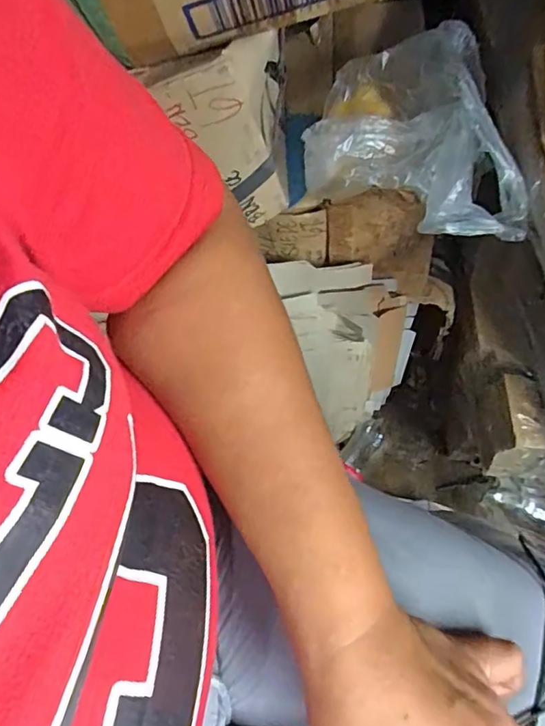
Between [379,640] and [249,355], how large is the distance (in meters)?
0.127

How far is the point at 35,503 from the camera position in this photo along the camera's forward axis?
0.132m

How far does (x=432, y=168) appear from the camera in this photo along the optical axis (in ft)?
1.394

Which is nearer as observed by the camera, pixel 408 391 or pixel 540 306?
pixel 540 306

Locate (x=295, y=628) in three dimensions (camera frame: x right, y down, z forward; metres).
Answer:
(0.009, 0.108, 0.223)

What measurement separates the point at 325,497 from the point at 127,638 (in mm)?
93

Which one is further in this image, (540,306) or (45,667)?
(540,306)

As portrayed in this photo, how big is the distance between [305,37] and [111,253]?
526 millimetres

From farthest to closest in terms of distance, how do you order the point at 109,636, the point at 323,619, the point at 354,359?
the point at 354,359, the point at 323,619, the point at 109,636

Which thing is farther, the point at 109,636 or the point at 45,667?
the point at 109,636

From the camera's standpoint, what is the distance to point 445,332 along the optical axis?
674 millimetres

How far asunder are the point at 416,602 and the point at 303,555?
98 millimetres

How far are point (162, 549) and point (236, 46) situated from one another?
0.373 m

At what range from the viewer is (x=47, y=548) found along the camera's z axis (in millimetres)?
134

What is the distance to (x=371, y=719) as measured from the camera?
20.8 cm

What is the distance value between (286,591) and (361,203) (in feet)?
1.313

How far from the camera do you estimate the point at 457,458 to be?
761 millimetres

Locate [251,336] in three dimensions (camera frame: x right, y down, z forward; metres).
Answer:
(-0.009, -0.012, 0.236)

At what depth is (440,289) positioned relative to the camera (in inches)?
24.96

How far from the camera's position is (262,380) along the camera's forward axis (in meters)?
0.235

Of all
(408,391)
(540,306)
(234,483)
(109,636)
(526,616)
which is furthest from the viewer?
(408,391)

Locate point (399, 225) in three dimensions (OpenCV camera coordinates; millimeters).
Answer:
(127, -138, 545)

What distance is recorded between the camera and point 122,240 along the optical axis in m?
0.213
